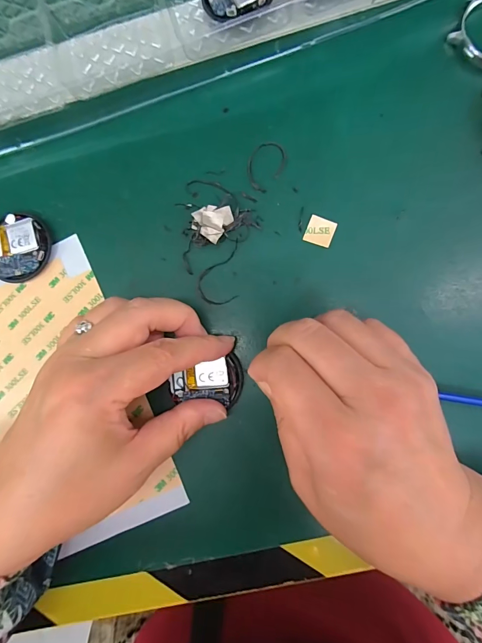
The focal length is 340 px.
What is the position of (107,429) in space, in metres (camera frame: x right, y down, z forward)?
(-0.057, 0.045, 0.144)

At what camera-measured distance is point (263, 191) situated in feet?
0.651

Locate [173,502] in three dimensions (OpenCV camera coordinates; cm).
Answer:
(-3.8, 10.1, 19.5)

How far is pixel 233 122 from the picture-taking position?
0.201 meters

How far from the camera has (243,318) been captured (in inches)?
7.80

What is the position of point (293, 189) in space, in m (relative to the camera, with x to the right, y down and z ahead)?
(0.030, -0.078, 0.197)

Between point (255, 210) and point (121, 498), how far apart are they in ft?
0.533

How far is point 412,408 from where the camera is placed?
0.136 meters

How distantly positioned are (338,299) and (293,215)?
2.17 inches

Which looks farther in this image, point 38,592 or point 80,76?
point 80,76

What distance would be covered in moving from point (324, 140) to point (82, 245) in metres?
0.157

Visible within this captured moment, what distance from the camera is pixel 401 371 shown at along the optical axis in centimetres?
14.5

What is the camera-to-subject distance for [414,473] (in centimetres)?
13.5

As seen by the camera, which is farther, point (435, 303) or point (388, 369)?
point (435, 303)

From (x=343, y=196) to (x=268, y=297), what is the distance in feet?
0.238

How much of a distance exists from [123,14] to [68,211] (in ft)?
0.438

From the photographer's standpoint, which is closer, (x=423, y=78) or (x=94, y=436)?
(x=94, y=436)

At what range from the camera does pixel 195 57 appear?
0.649 feet

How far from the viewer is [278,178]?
0.198m

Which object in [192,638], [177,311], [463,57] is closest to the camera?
[177,311]

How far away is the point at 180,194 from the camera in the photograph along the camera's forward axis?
0.202 meters

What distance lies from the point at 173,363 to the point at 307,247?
10.1 centimetres

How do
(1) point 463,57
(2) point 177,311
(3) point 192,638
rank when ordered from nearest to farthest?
(2) point 177,311 < (1) point 463,57 < (3) point 192,638
